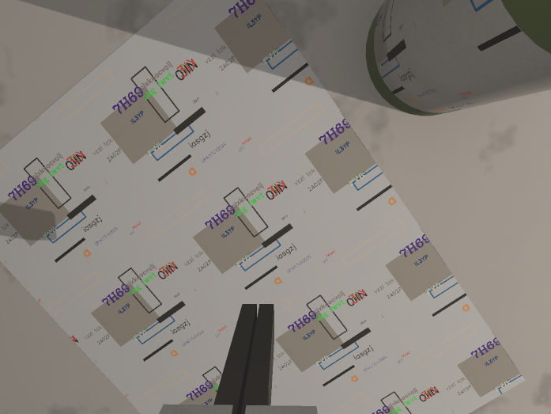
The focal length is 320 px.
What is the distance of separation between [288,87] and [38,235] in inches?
6.57

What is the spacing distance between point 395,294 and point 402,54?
13.1 centimetres

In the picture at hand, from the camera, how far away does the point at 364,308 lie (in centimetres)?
19.0

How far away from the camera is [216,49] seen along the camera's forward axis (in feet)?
0.544

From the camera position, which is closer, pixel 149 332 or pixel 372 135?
pixel 372 135

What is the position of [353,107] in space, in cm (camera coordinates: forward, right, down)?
(17.0, 4.2, -5.4)

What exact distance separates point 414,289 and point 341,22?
15.4 cm

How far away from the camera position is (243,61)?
16.7cm

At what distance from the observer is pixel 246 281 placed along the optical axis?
0.188 m

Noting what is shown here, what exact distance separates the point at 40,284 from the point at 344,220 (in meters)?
0.184

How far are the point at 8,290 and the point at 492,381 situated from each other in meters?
0.302

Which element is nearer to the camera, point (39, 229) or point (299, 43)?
point (299, 43)

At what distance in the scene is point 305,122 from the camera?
0.172 metres

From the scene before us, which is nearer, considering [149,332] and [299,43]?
[299,43]

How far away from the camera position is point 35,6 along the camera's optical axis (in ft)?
0.538

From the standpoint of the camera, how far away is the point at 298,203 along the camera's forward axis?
0.179 metres

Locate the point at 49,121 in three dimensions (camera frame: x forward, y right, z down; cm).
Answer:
(17.4, -12.4, -4.7)

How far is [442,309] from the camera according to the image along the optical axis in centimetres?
18.9

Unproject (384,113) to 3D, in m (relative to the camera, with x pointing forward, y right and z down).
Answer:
(0.170, 0.059, -0.050)

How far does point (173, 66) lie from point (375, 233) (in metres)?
0.144

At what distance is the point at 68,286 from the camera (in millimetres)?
191
